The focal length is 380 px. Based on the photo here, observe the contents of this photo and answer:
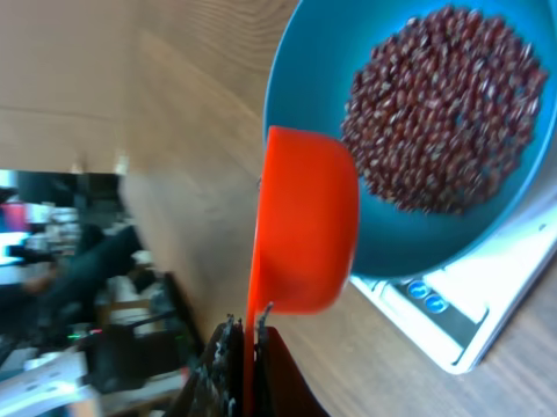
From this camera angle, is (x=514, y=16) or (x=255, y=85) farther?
(x=255, y=85)

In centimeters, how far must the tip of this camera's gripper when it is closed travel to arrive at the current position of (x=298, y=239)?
3.0

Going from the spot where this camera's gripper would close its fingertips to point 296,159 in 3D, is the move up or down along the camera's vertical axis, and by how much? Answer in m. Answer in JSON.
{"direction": "up", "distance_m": 0.048}

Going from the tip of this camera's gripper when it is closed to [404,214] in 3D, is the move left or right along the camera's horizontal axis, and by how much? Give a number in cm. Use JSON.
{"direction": "right", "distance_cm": 8.3}

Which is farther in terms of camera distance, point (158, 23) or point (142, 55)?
point (142, 55)

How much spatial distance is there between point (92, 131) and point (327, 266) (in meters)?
0.94

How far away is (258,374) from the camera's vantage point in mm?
75

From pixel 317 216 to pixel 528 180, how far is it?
3.02 inches

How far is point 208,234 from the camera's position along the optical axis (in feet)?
1.83

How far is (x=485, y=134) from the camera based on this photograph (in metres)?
0.19

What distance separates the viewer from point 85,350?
498mm

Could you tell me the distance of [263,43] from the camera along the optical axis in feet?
1.41

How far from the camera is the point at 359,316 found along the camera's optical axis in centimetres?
32.7

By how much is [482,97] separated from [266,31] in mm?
298

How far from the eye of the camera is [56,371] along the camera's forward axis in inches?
18.72

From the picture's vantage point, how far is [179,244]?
0.66 m

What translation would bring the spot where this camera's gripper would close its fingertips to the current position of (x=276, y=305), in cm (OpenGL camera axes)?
(0.5, 0.6, -1.6)

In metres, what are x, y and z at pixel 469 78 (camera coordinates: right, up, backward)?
(0.097, 0.066, -0.196)

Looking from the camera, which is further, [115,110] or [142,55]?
[115,110]

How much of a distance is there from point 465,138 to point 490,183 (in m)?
0.03

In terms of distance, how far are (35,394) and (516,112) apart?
0.58 meters

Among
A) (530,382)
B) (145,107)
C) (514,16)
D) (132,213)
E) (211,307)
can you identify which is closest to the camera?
(514,16)

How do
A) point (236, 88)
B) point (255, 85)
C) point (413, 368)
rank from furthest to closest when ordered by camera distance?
point (236, 88)
point (255, 85)
point (413, 368)

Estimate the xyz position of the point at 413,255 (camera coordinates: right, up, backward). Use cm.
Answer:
(7.0, -2.4, -20.0)

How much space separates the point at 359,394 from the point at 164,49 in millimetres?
649

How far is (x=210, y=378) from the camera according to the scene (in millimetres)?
66

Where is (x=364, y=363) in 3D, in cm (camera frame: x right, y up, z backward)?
(7.3, -13.2, -32.4)
